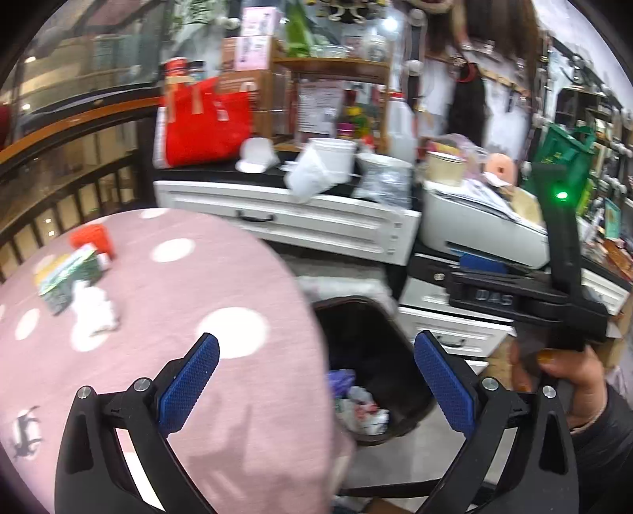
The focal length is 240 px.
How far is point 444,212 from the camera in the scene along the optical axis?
0.466 meters

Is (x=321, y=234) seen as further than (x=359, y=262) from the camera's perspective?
No

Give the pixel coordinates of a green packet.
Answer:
[69, 273]

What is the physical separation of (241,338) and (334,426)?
0.399ft

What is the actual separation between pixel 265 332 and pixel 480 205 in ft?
1.618

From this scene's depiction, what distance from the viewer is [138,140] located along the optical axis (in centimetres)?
89.8

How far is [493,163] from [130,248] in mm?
1061

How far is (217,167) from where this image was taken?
0.596 metres

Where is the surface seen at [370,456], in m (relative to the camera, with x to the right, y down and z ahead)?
(0.184, 0.664, 0.636)

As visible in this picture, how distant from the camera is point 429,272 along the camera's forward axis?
16.4 cm

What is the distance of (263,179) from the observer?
56.3cm

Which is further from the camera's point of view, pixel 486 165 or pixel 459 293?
pixel 486 165

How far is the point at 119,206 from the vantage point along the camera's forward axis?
98.9cm

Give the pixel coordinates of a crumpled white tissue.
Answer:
(92, 308)

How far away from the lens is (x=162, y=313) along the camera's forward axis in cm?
23.5

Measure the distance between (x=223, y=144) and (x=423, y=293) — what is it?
2.272ft

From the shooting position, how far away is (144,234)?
14.69 inches

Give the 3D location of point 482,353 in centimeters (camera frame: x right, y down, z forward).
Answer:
(59.7, 31.9, 69.2)

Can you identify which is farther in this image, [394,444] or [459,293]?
[394,444]
